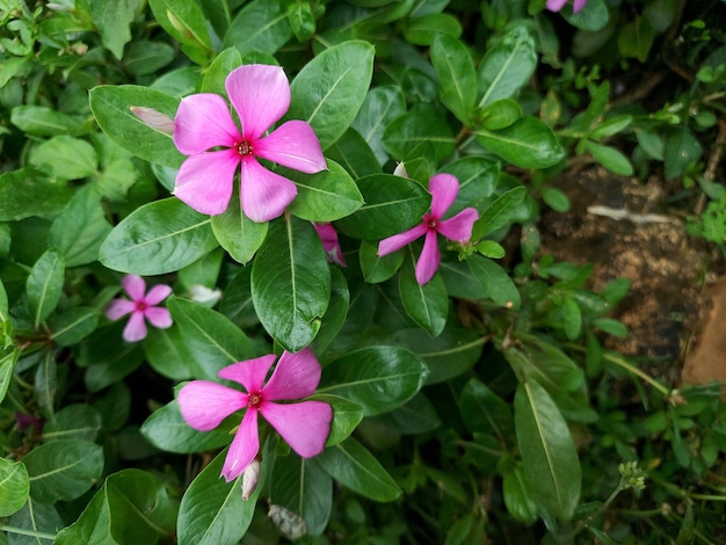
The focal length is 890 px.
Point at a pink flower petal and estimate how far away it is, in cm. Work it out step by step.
Position in the image: (258, 96)
Opposite edges: (255, 139), (258, 65)
Apparent size = √((258 − 255)² + (139 − 65)²) = 74 px
Actual size ≈ 2.0 cm
Distance = focal length × actual size ÷ apparent size = 890 × 2.0 ÷ 74 = 24.1 cm
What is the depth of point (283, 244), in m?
0.271
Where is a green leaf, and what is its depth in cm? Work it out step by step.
Position in the image: (546, 451)
Opposite edges: (528, 380), (566, 520)
Apparent size = √((566 − 528)² + (520 − 380)²) = 145 px
Actual size ≈ 5.1 cm
Distance = focal length × actual size ÷ apparent size = 890 × 5.1 ÷ 145 = 31.3 cm
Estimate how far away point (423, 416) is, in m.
0.338
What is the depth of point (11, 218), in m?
0.316
